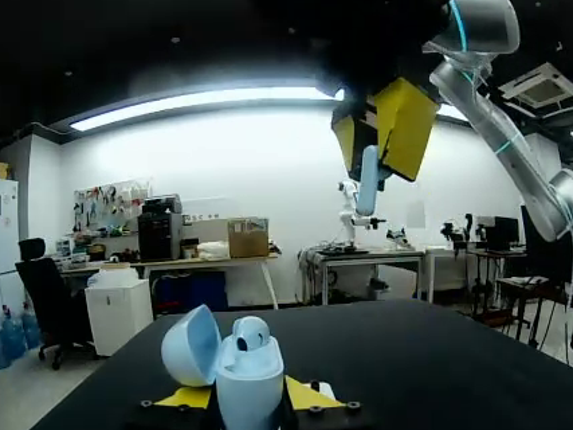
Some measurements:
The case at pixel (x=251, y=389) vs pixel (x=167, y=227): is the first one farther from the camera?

no

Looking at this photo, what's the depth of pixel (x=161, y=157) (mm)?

3120 millimetres

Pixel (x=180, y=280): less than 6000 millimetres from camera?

yes

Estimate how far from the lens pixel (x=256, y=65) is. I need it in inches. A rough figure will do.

113 inches

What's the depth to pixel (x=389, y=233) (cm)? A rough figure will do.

254 centimetres

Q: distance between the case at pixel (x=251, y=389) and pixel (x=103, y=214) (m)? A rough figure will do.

3.66 metres

